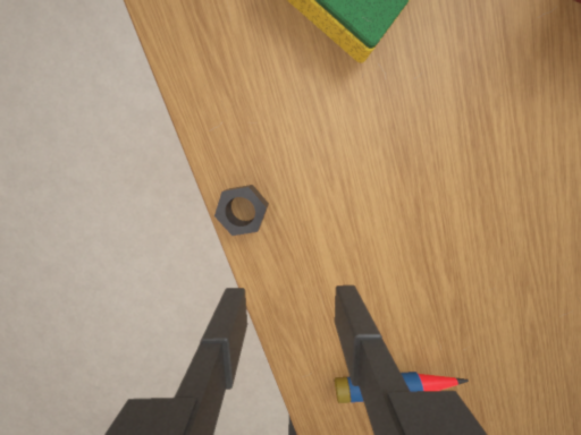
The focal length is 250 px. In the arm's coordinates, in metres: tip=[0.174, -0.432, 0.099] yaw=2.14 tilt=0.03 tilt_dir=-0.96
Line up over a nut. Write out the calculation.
Nut: pixel (229, 216)
Spot straight below the gripper: (292, 249)
Gap right in the picture ~ -0.045 m
Gap up in the picture ~ 0.030 m
Picture right, in the arm's axes = (cos(yaw), sin(yaw)) = (cos(2.14), sin(2.14)) = (-0.539, 0.842)
Picture up, in the arm's axes = (-sin(yaw), cos(yaw)) = (-0.842, -0.539)
Move = gap right * picture right + gap up * picture up = -0.045 * (-0.539, 0.842) + 0.030 * (-0.842, -0.539) = (-0.001, -0.054) m
Goal = tip + move = (0.174, -0.432) + (-0.001, -0.054) = (0.173, -0.486) m
Length of the move = sqrt((-0.001)**2 + (-0.054)**2) = 0.054 m
Lined up before the move (within 0.02 m)? 0.054 >= 0.02, so no
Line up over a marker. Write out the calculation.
Marker: pixel (411, 378)
Spot straight below the gripper: (292, 249)
Gap right in the picture ~ 0.097 m
Gap up in the picture ~ -0.111 m
Picture right, in the arm's axes = (cos(yaw), sin(yaw)) = (cos(2.14), sin(2.14)) = (-0.539, 0.842)
Picture up, in the arm's axes = (-sin(yaw), cos(yaw)) = (-0.842, -0.539)
Move = gap right * picture right + gap up * picture up = 0.097 * (-0.539, 0.842) + (-0.111) * (-0.842, -0.539) = (0.041, 0.142) m
Goal = tip + move = (0.174, -0.432) + (0.041, 0.142) = (0.215, -0.290) m
Length of the move = sqrt(0.041**2 + 0.142**2) = 0.148 m
Lined up before the move (within 0.02 m)? 0.148 >= 0.02, so no
